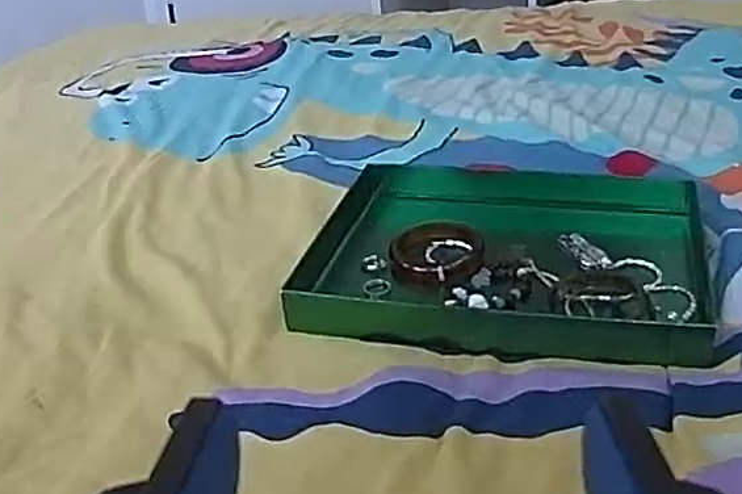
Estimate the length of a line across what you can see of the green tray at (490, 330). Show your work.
True span ≈ 31.6 cm
Opposite edges: (304, 252), (711, 277)
Apparent span = √((711 − 304)² + (277 − 252)²) = 408 px
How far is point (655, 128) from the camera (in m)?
0.85
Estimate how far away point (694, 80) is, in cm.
98.9
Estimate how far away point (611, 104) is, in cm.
92.4
